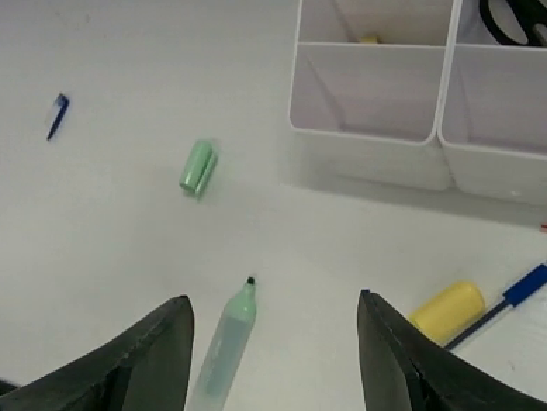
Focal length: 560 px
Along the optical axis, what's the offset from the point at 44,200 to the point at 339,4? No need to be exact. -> -6 inches
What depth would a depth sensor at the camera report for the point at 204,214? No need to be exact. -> 17 inches
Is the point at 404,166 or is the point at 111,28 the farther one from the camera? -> the point at 111,28
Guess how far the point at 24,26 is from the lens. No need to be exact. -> 26 inches
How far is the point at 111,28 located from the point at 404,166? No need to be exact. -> 15 inches
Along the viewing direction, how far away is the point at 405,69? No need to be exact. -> 13 inches
